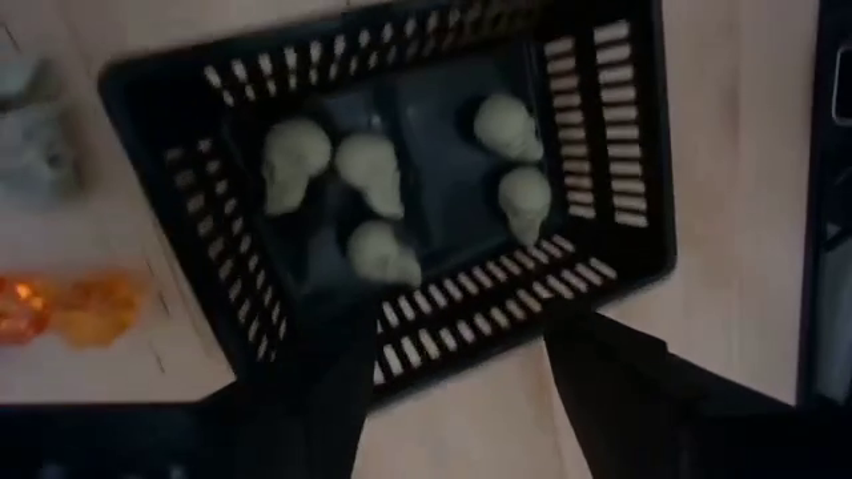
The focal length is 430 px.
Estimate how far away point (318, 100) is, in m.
0.153
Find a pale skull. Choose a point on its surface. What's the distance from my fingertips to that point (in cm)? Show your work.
Where the fingertips would meet: pixel (468, 318), depth ≈ 11.0 cm
Pale skull: pixel (503, 124), depth ≈ 16.3 cm
Forward = object depth − fingertip depth = 16.3 − 11.0 = 5.3 cm
Right of the fingertips ≈ 1.8 cm
Down from the fingertips ≈ -6.4 cm
Straight-line distance = √(forward² + right² + down²) = √(5.3² + 1.8² + (-6.4)²) = 8.5 cm
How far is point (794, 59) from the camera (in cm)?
22.8
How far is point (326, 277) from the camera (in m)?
0.171
